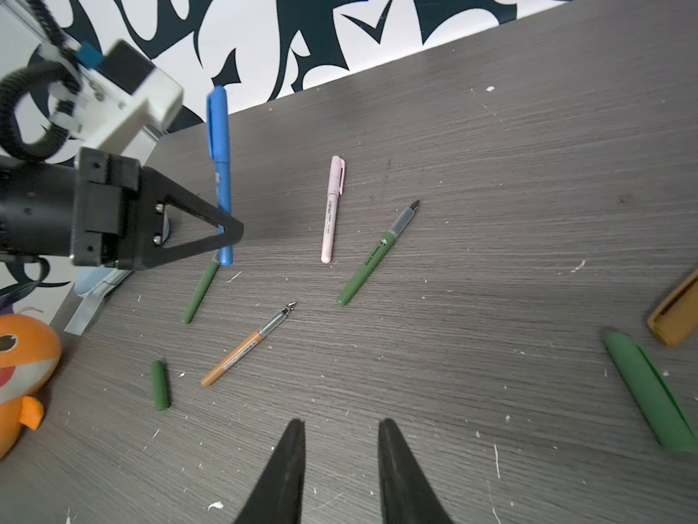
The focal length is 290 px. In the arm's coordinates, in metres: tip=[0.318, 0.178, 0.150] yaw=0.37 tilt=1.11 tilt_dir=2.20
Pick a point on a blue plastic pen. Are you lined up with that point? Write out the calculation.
Blue plastic pen: at (219, 149)
Going straight down, the gripper lands at: (439, 453)
Offset right in the image ~ -0.111 m
Offset up in the image ~ 0.191 m
Image right, in the arm's axes = (cos(yaw), sin(yaw)) = (cos(0.37), sin(0.37)) = (0.932, 0.362)
Image up, in the arm's axes = (-sin(yaw), cos(yaw)) = (-0.362, 0.932)
Move = offset right * image right + offset up * image up = -0.111 * (0.932, 0.362) + 0.191 * (-0.362, 0.932) = (-0.173, 0.138) m
Target = tip + move = (0.318, 0.178) + (-0.173, 0.138) = (0.145, 0.316) m
Length of the move = sqrt((-0.173)**2 + 0.138**2) = 0.221 m
Lined up (within 0.02 m)? 0.221 >= 0.02, so no
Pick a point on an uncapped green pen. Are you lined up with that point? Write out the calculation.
Uncapped green pen: at (373, 254)
Going straight down, the gripper lands at: (439, 453)
Offset right in the image ~ -0.035 m
Offset up in the image ~ 0.153 m
Image right, in the arm's axes = (cos(yaw), sin(yaw)) = (cos(0.37), sin(0.37)) = (0.932, 0.362)
Image up, in the arm's axes = (-sin(yaw), cos(yaw)) = (-0.362, 0.932)
Move = offset right * image right + offset up * image up = -0.035 * (0.932, 0.362) + 0.153 * (-0.362, 0.932) = (-0.088, 0.130) m
Target = tip + move = (0.318, 0.178) + (-0.088, 0.130) = (0.230, 0.308) m
Length of the move = sqrt((-0.088)**2 + 0.130**2) = 0.157 m
Lined up (within 0.02 m)? 0.157 >= 0.02, so no
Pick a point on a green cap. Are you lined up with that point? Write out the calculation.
Green cap: at (649, 393)
Going straight down, the gripper lands at: (439, 453)
Offset right in the image ~ 0.119 m
Offset up in the image ~ 0.025 m
Image right, in the arm's axes = (cos(yaw), sin(yaw)) = (cos(0.37), sin(0.37)) = (0.932, 0.362)
Image up, in the arm's axes = (-sin(yaw), cos(yaw)) = (-0.362, 0.932)
Move = offset right * image right + offset up * image up = 0.119 * (0.932, 0.362) + 0.025 * (-0.362, 0.932) = (0.102, 0.066) m
Target = tip + move = (0.318, 0.178) + (0.102, 0.066) = (0.420, 0.244) m
Length of the move = sqrt(0.102**2 + 0.066**2) = 0.121 m
Lined up (within 0.02 m)? 0.121 >= 0.02, so no
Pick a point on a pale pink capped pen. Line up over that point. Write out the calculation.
Pale pink capped pen: at (333, 208)
Going straight down, the gripper lands at: (439, 453)
Offset right in the image ~ -0.078 m
Offset up in the image ~ 0.224 m
Image right, in the arm's axes = (cos(yaw), sin(yaw)) = (cos(0.37), sin(0.37)) = (0.932, 0.362)
Image up, in the arm's axes = (-sin(yaw), cos(yaw)) = (-0.362, 0.932)
Move = offset right * image right + offset up * image up = -0.078 * (0.932, 0.362) + 0.224 * (-0.362, 0.932) = (-0.154, 0.181) m
Target = tip + move = (0.318, 0.178) + (-0.154, 0.181) = (0.164, 0.359) m
Length of the move = sqrt((-0.154)**2 + 0.181**2) = 0.238 m
Already lined up (within 0.02 m)? 0.238 >= 0.02, so no
